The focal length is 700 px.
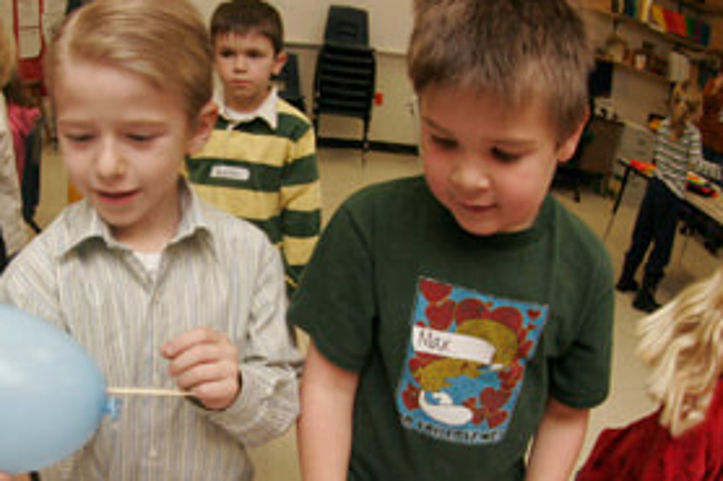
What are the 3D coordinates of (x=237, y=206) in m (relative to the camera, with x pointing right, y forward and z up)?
(-0.34, 1.91, 0.09)

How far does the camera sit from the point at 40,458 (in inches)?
27.6

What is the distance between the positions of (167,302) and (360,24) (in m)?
0.51

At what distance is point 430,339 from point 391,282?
0.32ft

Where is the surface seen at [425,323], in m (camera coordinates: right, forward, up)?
(0.08, 1.02, -0.12)

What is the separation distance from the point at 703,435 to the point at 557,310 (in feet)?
0.75

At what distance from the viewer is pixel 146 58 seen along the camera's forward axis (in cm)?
83

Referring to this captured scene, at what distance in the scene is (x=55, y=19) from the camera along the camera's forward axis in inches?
37.1

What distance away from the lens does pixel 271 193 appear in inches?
76.8

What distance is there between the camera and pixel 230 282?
3.37 feet

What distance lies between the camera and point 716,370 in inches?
36.7

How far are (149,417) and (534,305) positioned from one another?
0.58 metres

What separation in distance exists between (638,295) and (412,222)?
0.31 metres

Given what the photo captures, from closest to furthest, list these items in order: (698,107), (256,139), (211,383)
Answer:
(211,383) → (698,107) → (256,139)

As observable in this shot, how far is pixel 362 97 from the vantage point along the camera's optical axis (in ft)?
3.81

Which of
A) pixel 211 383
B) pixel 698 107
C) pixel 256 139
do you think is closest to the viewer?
pixel 211 383

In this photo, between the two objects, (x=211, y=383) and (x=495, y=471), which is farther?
(x=495, y=471)

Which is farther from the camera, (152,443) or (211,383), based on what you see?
(152,443)

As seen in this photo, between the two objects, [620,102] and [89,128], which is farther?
[620,102]

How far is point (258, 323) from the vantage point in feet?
3.43

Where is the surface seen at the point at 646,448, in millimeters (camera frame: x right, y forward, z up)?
(432, 1218, -335)

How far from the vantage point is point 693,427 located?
1.00 m

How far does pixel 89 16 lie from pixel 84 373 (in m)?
0.44
